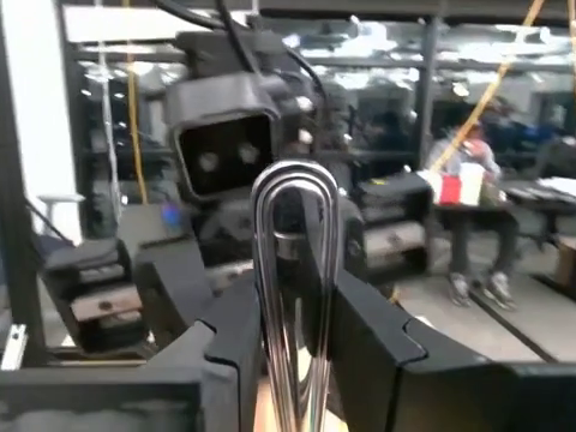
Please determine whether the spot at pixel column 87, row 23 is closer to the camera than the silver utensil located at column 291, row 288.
No.
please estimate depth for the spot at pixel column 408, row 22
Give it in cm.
Approx. 385.4 centimeters.
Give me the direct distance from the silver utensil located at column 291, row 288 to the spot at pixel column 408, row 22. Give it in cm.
Approx. 438.0 centimeters.
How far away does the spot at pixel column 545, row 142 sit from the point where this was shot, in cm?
Approx. 394.5 centimeters.
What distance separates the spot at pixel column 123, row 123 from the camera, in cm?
Approx. 365.1 centimeters.
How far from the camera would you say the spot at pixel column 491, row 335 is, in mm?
Approx. 2361 millimeters.
